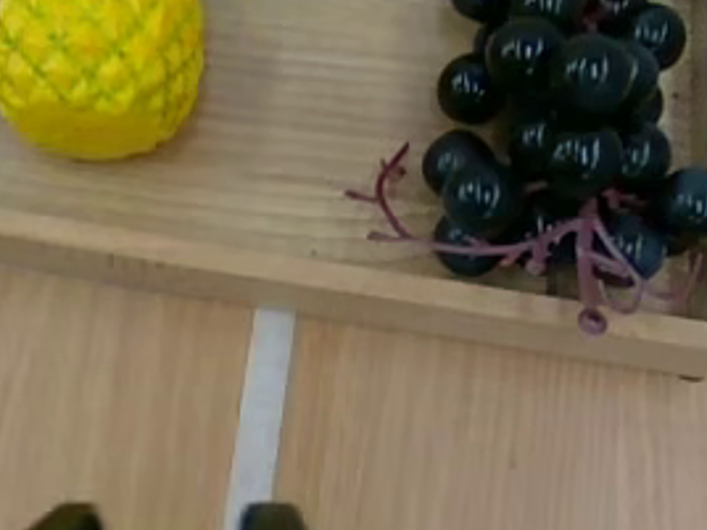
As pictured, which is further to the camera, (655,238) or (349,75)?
(349,75)

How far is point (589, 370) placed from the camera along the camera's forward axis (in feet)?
1.02

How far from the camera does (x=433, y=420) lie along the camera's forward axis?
0.30 metres

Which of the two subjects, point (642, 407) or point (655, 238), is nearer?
point (655, 238)

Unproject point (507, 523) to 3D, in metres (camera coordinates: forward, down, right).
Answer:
(0.291, 0.073, 0.043)

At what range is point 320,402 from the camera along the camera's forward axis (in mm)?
296

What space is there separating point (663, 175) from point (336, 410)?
0.11 metres

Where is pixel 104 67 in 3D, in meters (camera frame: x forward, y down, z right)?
(0.255, -0.050, -0.063)

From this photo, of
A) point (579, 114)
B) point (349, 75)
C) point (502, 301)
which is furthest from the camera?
point (349, 75)

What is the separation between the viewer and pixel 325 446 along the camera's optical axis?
29.2cm

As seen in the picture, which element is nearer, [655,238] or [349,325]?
[655,238]

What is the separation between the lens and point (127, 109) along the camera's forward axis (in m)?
0.26

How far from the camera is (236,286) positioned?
0.29 metres

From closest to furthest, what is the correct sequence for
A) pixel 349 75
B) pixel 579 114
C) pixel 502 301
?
1. pixel 579 114
2. pixel 502 301
3. pixel 349 75

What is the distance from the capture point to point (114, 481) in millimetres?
281

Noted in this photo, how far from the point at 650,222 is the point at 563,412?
6.2 centimetres

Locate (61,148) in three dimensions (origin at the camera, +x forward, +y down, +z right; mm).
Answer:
(285, -33, -83)

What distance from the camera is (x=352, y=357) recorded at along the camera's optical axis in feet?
0.99

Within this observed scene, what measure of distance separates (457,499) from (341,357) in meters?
0.05

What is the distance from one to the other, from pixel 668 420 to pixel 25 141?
0.687ft

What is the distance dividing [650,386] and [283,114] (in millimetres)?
138

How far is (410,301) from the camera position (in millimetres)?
285

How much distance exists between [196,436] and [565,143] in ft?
0.42
